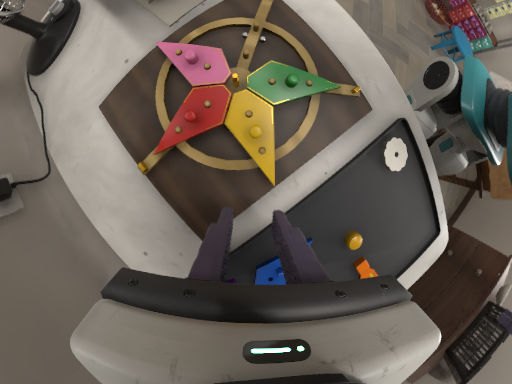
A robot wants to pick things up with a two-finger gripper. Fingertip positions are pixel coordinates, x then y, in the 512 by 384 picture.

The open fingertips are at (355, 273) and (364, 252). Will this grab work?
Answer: Yes

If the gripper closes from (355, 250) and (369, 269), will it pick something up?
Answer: Yes

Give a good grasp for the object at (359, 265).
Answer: [[349, 271], [369, 255]]

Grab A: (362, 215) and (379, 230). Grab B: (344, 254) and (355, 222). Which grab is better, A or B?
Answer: B

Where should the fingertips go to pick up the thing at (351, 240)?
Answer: [[341, 249], [361, 227]]

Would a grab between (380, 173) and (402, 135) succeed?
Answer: Yes

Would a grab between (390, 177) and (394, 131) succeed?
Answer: Yes

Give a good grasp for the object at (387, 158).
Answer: [[390, 176], [393, 131]]

